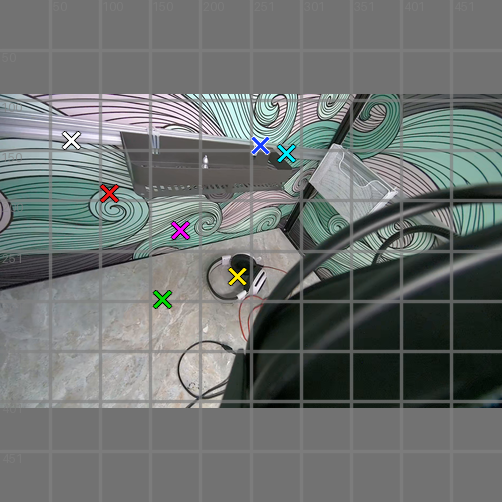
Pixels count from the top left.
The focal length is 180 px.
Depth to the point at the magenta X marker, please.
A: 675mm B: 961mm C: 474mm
A: 675mm
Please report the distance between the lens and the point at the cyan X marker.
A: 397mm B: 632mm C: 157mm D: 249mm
B: 632mm
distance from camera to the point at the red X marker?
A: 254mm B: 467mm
B: 467mm
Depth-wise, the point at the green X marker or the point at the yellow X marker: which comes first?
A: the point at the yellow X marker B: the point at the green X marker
B: the point at the green X marker
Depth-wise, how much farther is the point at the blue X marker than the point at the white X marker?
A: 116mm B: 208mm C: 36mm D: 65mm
B: 208mm
